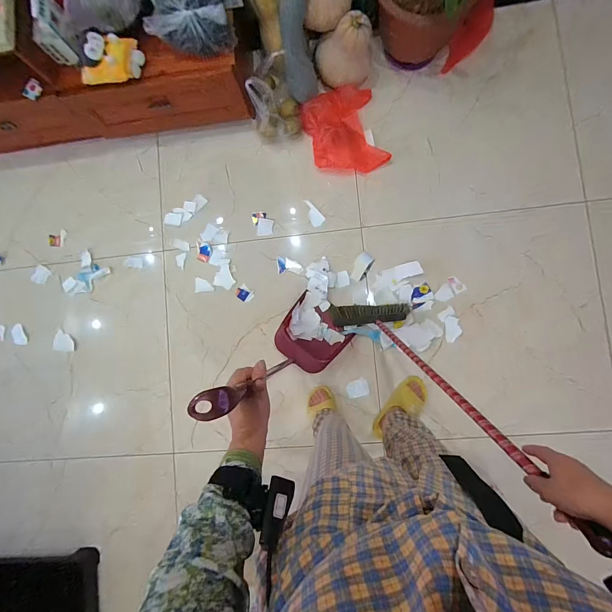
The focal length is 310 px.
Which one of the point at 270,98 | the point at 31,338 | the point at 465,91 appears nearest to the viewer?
the point at 270,98

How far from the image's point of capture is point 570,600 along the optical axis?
0.191 m

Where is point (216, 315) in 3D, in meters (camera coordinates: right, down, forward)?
(-0.352, 0.040, 1.223)

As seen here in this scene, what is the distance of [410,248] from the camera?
3.776 feet

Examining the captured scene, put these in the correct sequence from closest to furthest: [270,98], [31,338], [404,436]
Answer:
1. [404,436]
2. [270,98]
3. [31,338]

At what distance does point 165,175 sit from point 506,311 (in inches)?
55.83

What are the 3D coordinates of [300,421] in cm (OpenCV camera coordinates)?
(-2.0, 42.0, 112.8)

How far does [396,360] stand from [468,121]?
94.0 centimetres

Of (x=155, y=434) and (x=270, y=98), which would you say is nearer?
(x=270, y=98)

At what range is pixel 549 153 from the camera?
44.18 inches

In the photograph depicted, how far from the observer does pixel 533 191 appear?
113.3 cm

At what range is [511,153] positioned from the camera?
1.164 meters

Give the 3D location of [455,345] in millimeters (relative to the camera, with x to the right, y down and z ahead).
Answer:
(544, 146, 1133)

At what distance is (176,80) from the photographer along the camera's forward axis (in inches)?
42.42

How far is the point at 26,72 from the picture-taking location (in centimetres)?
103.5

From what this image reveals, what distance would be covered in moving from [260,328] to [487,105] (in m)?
1.196

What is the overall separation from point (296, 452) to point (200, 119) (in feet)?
4.306

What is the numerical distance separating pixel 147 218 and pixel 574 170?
1613 millimetres

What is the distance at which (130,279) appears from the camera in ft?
4.175

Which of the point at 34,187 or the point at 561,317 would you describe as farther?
the point at 34,187

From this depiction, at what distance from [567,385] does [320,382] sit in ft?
2.834

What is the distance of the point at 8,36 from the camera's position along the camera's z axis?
2.897 feet

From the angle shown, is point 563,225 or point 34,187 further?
point 34,187
